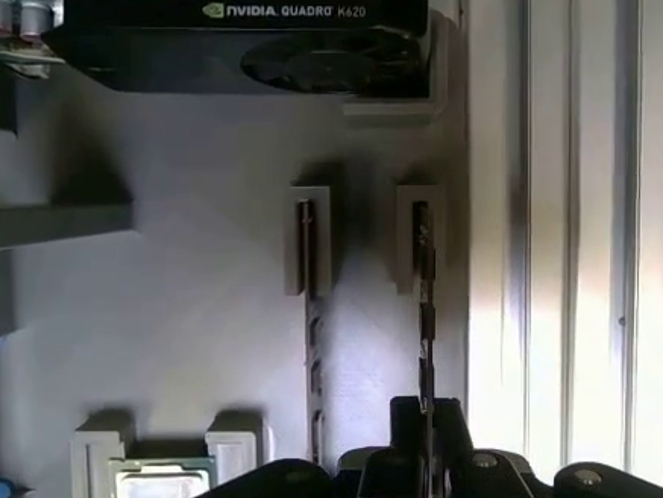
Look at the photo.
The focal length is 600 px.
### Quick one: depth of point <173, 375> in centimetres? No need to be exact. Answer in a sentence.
The distance between the lens and point <173, 375> is 22 centimeters.

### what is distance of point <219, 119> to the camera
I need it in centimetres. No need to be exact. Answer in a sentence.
From the viewpoint of this photo, point <219, 119> is 21 centimeters away.

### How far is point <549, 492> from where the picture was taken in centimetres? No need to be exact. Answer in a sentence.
The camera's distance to point <549, 492> comes out to 10 centimeters.

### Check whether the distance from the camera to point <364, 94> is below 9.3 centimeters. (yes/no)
No.

